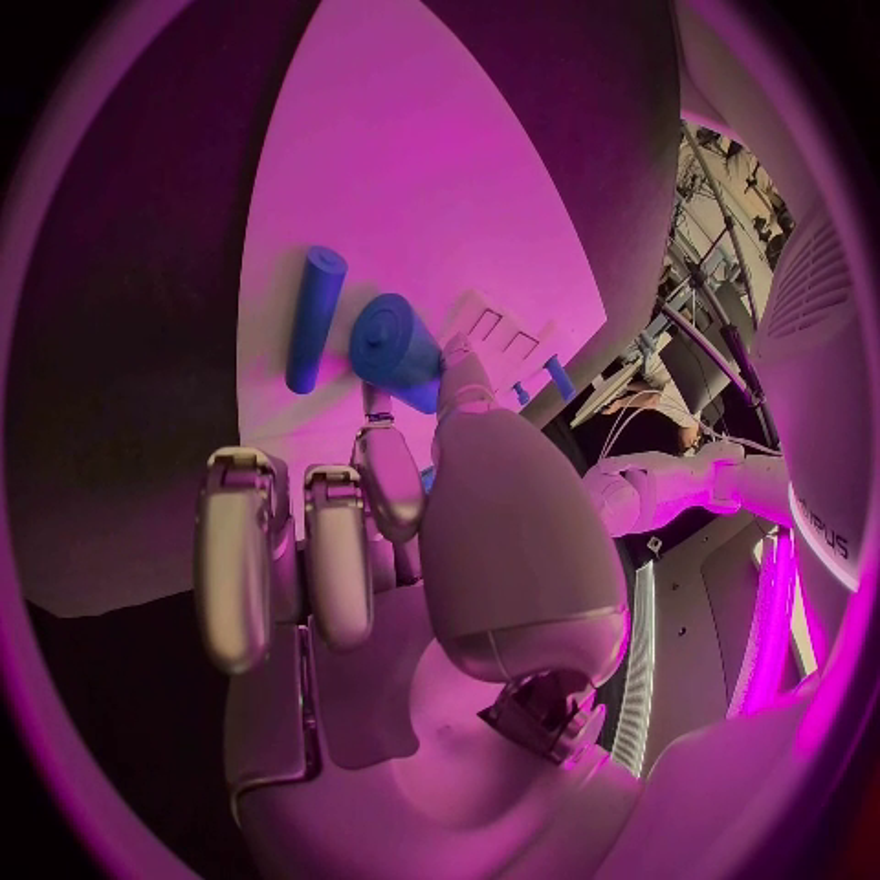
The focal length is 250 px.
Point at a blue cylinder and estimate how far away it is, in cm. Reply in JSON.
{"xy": [316, 318], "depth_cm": 8.3}
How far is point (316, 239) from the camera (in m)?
0.070
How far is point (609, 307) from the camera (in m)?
0.265
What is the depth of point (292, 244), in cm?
6.6
